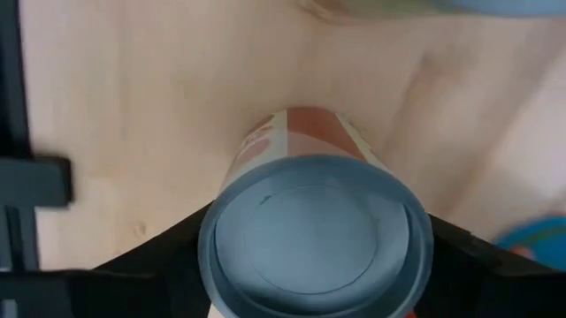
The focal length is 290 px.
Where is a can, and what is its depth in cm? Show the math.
Pixel: (315, 237)
Opposite edges: (207, 212), (423, 211)
Apparent size = sqrt((423 - 207)**2 + (212 - 211)**2) = 216 px
Physical size ~ 5.4 cm
Depth = focal length * physical size / apparent size = 290 * 5.4 / 216 = 7.2 cm
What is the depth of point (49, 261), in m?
0.148
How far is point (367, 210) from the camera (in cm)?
7.6
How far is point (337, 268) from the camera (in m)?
0.083
